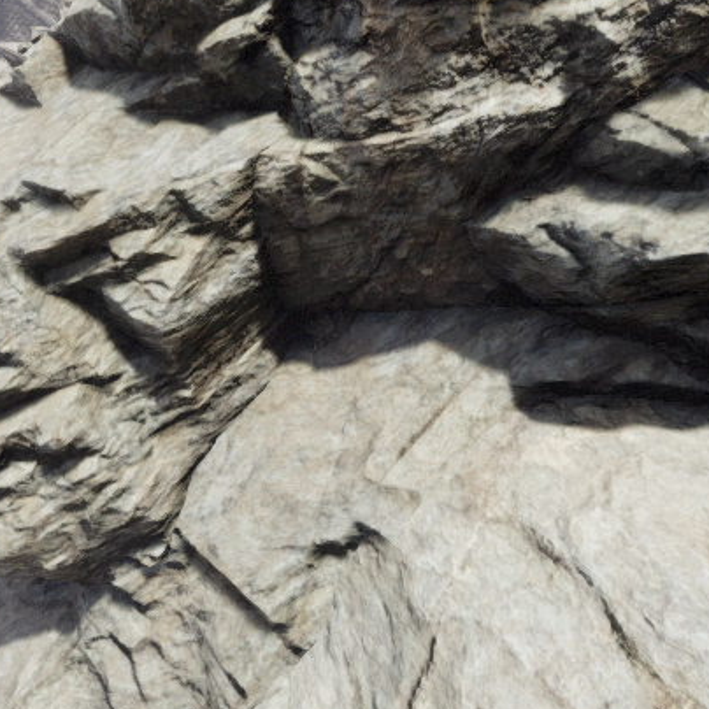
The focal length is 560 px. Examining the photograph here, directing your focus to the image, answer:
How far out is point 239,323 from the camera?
578 cm

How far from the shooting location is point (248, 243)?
208 inches

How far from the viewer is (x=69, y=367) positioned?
5384mm

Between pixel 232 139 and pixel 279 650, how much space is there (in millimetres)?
4903

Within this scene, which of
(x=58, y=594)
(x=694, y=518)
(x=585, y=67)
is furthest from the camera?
(x=58, y=594)

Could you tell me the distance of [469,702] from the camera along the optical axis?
4.20 metres

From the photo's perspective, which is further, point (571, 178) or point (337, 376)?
point (337, 376)

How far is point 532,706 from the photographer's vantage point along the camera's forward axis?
3971 mm

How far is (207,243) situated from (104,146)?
1.37 meters

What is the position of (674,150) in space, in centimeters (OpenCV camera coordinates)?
(226, -146, 388)

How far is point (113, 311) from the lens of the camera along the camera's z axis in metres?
5.35

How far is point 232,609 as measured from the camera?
6.06 meters

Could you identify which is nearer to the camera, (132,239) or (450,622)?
(450,622)

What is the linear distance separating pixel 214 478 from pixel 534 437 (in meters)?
3.34

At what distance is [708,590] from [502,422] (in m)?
1.98

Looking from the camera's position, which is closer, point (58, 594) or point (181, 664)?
point (181, 664)

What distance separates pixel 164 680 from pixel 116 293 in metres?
4.33

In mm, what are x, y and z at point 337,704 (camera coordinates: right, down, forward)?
(-153, 2992, 5223)

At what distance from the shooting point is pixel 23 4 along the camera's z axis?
24.6 meters

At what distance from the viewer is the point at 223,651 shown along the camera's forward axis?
6014mm

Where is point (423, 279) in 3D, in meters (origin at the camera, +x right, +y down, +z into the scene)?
(0.69, -0.78, 5.60)

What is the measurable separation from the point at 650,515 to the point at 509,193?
2.72 metres

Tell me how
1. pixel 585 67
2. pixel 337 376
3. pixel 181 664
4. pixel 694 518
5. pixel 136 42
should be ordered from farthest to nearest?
pixel 181 664, pixel 337 376, pixel 136 42, pixel 694 518, pixel 585 67
